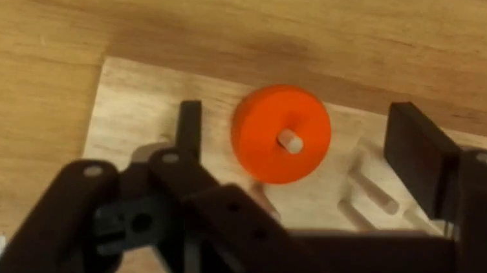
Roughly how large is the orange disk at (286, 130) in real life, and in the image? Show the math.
Physical size ≈ 3.6 cm
Opposite edges: (234, 154), (327, 112)
Size in the image = √((327 - 234)² + (154 - 112)²) = 102 px
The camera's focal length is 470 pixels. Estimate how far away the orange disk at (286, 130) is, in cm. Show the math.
Distance = focal length · physical size / size in the image = 470 · 3.6 / 102 = 16.6 cm
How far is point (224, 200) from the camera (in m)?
0.10
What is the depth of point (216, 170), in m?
0.17
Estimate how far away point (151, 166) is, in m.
0.12
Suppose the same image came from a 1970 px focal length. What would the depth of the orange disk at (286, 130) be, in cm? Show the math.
Distance = focal length · physical size / size in the image = 1970 · 3.6 / 102 = 69.5 cm
